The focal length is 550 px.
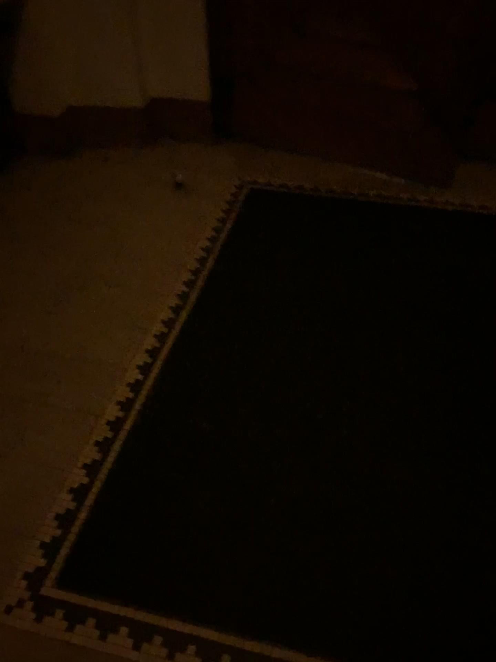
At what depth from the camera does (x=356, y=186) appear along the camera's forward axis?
2.69 meters

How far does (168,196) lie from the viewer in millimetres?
2631

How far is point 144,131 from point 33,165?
2.04 feet

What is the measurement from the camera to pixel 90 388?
69.2 inches

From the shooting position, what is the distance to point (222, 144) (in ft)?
9.95

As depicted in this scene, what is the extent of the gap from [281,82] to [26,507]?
229 centimetres

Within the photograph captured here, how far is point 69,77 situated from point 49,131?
0.30m

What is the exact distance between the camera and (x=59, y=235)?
7.87 feet

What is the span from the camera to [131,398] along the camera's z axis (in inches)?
68.1

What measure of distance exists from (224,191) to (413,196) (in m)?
0.91

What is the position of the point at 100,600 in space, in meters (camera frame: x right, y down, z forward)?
(-0.34, 0.65, 1.28)

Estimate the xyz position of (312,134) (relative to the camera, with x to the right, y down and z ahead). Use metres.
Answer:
(0.34, -0.98, 2.84)

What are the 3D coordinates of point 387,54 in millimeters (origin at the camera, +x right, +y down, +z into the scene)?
(622, -1193, 2416)

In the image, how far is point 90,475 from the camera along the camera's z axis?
5.00ft

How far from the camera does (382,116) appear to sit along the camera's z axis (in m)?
2.60

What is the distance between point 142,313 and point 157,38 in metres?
1.63

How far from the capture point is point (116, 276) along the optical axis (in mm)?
2180
